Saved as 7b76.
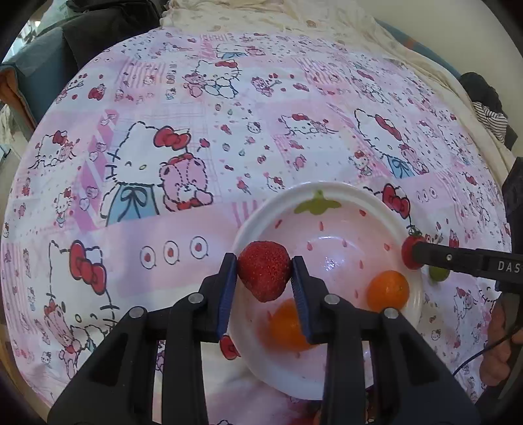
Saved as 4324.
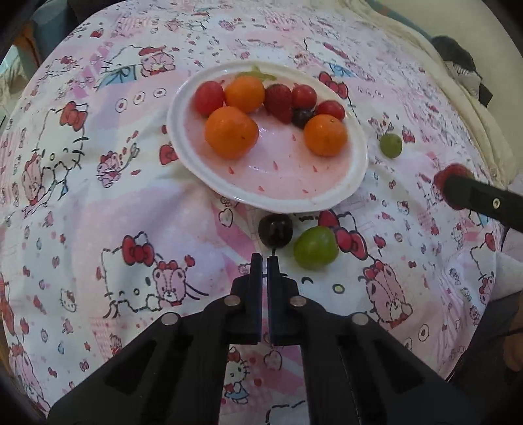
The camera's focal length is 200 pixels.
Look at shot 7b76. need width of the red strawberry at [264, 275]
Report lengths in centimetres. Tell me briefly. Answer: Just about 3.2 centimeters.
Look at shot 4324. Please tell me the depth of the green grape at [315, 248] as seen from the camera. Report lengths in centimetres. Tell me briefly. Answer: About 13.1 centimeters.
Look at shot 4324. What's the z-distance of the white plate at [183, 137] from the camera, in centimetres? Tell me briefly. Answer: About 14.5 centimeters from the camera.
